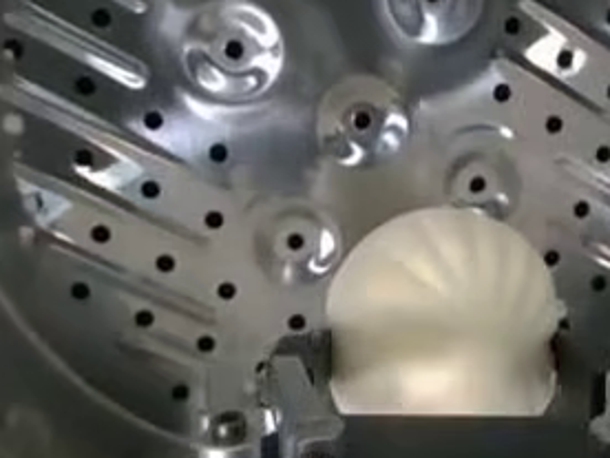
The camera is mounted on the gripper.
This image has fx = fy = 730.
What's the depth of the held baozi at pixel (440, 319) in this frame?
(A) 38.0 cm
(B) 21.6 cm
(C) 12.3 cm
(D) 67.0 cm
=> (B) 21.6 cm
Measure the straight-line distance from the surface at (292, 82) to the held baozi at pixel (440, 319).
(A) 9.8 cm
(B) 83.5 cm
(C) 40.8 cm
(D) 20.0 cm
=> (A) 9.8 cm
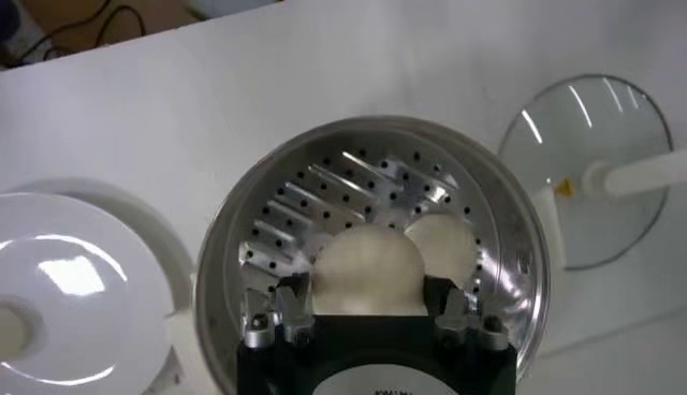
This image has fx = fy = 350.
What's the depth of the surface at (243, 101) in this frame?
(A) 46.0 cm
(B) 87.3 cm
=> (A) 46.0 cm
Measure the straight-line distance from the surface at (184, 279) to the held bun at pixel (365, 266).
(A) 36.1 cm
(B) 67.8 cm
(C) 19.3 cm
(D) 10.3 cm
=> (A) 36.1 cm
